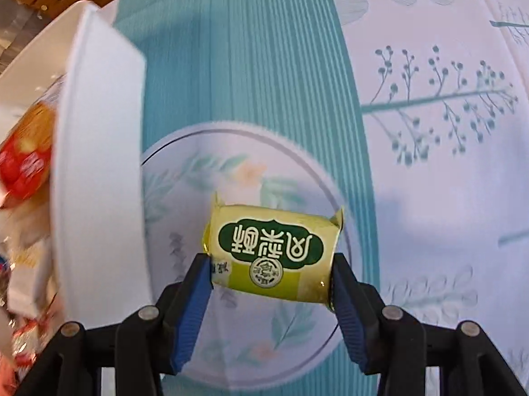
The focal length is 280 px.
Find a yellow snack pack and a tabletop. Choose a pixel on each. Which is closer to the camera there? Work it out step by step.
Yellow snack pack: pixel (273, 254), depth ≈ 11.4 cm
Tabletop: pixel (450, 66), depth ≈ 14.1 cm
Depths: 11.4 < 14.1
Answer: yellow snack pack
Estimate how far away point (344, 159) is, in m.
0.159
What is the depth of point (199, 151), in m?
0.184
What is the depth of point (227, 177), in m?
0.177
